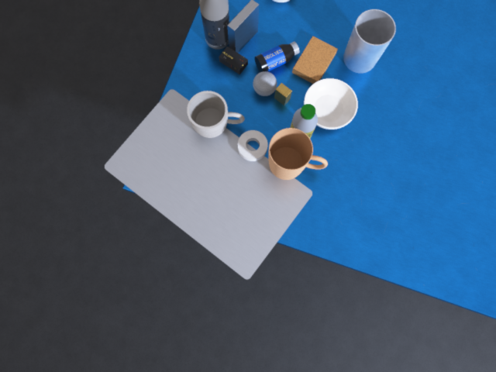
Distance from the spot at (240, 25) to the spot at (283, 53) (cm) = 12.2
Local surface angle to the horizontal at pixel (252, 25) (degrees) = 90
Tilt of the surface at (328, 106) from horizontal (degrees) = 0
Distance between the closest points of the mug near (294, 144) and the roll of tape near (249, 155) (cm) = 1.1
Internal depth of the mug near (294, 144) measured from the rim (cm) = 11.2
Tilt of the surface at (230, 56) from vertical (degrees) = 90
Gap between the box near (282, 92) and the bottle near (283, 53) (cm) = 5.2
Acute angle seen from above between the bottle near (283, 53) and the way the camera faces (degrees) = 62
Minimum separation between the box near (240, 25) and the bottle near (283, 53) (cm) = 4.7
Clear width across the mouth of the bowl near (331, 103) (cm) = 11.9
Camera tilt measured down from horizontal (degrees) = 78
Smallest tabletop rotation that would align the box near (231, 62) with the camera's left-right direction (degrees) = 35
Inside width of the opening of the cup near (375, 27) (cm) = 8.3
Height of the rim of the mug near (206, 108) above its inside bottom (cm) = 7.5
